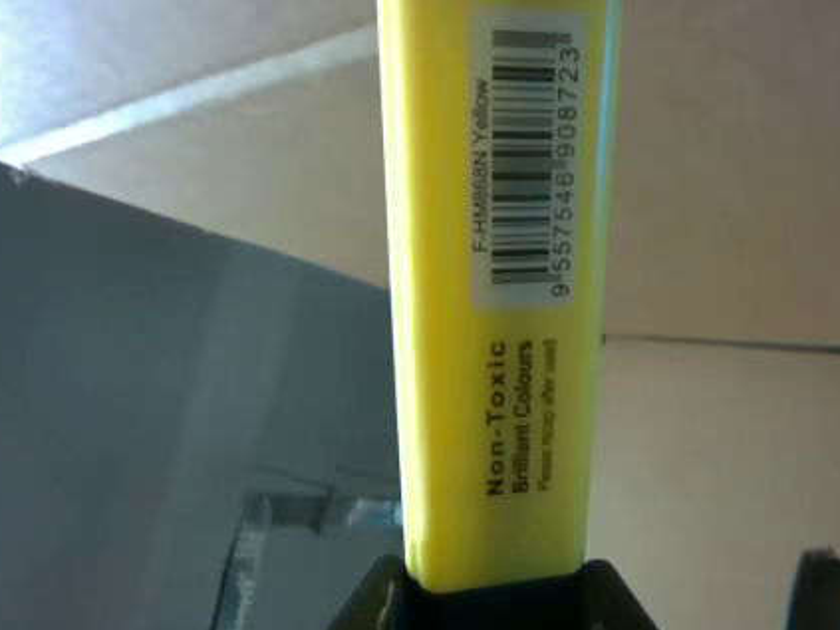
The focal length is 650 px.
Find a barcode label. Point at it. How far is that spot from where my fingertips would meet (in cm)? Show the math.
Where the fingertips would meet: pixel (503, 592), depth ≈ 9.5 cm
Barcode label: pixel (525, 40), depth ≈ 6.8 cm
Ahead = object depth - fingertip depth = 6.8 - 9.5 = -2.7 cm
Right of the fingertips ≈ 0.2 cm
Down from the fingertips ≈ -6.8 cm
Straight-line distance = √(ahead² + right² + down²) = √((-2.7)² + 0.2² + (-6.8)²) = 7.3 cm
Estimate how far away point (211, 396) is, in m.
1.586
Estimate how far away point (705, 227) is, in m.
0.366
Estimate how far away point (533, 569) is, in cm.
8.4
